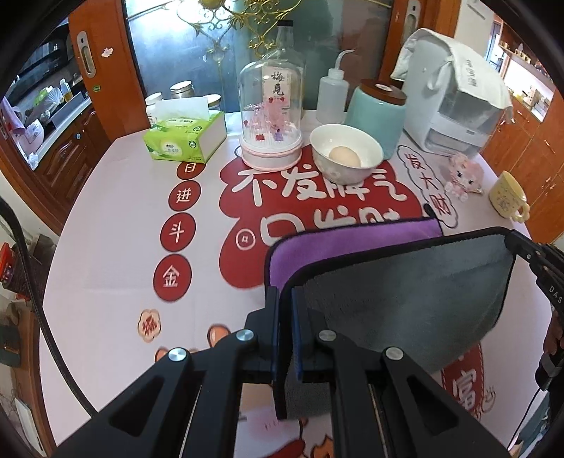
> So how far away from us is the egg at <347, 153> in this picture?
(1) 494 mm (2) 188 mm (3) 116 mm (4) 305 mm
4
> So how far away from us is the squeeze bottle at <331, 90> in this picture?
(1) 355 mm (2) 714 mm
1
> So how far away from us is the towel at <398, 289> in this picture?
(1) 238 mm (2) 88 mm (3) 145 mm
3
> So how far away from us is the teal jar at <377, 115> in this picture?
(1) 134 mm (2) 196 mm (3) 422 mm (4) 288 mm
4
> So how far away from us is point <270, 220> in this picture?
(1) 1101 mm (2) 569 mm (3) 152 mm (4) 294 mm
4
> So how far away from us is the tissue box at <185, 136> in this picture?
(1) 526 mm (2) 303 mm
2
